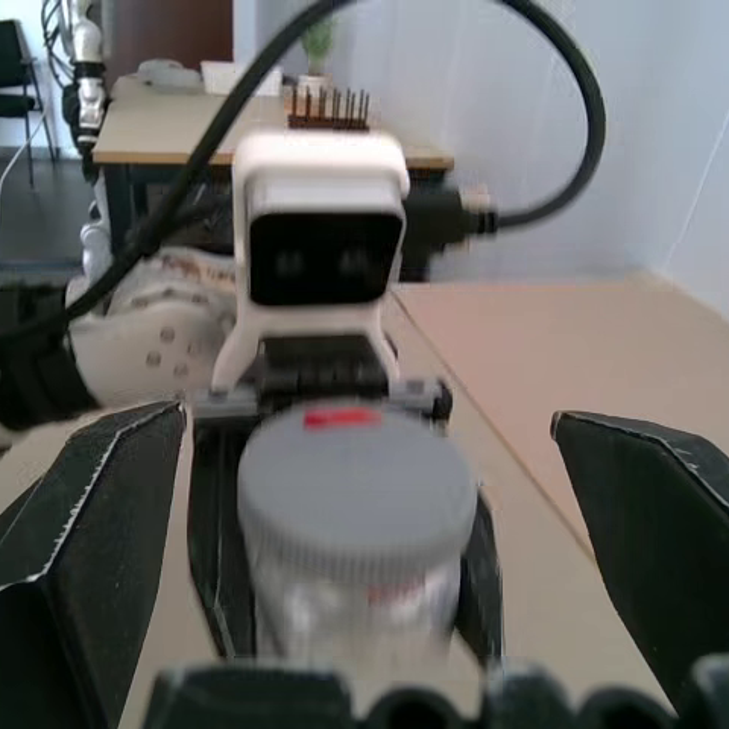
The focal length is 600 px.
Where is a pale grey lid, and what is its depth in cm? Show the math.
Location: (357, 494)
Endpoints: (238, 468), (472, 515)
Size in the image = √((472 - 238)² + (515 - 468)²) = 239 px
Real size ≈ 4.4 cm
Depth = focal length × real size / size in the image = 600 × 4.4 / 239 = 11.0 cm
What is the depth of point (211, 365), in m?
0.24
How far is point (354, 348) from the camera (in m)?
0.18
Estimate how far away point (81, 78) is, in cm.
143.1
